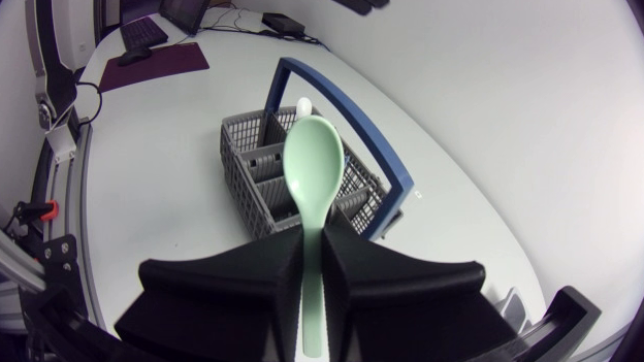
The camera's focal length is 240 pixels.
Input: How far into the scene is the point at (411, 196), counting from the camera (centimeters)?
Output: About 48.1 centimeters
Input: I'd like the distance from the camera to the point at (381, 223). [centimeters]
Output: About 19.6 centimeters
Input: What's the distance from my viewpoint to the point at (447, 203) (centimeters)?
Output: About 50.5 centimeters
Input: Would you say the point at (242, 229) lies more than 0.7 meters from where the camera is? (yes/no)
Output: No
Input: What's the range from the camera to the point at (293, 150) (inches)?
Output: About 4.0 inches
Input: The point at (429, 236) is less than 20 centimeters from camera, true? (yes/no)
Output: No
